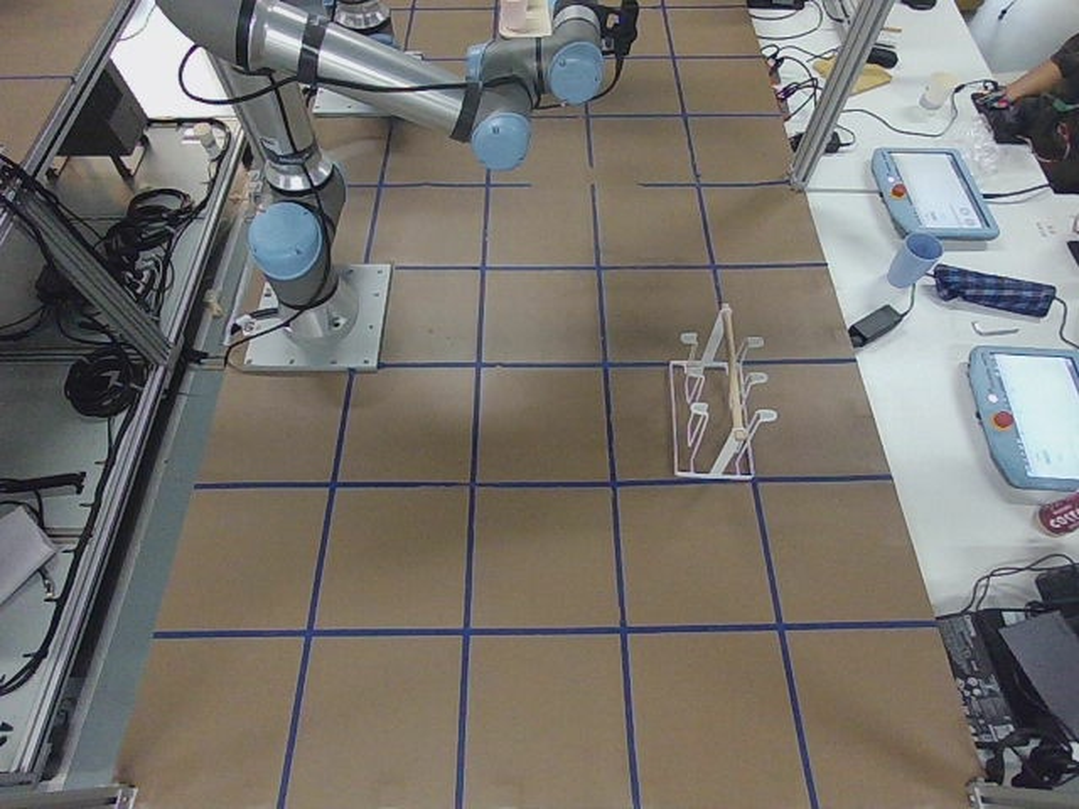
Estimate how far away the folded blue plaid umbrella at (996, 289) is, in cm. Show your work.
Edge pixels: (937, 277), (1054, 301)
True size ≈ 24.1 cm
Size in pixels = √((1054 − 937)² + (301 − 277)²) = 119 px
Focal length ≈ 620 px
Depth = focal length × true size / size in pixels = 620 × 24.1 / 119 = 125.6 cm
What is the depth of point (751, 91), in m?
1.575
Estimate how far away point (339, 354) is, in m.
1.180
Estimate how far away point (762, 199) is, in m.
1.394
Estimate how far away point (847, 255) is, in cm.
140.4
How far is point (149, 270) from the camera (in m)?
2.124
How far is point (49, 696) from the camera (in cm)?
150.3
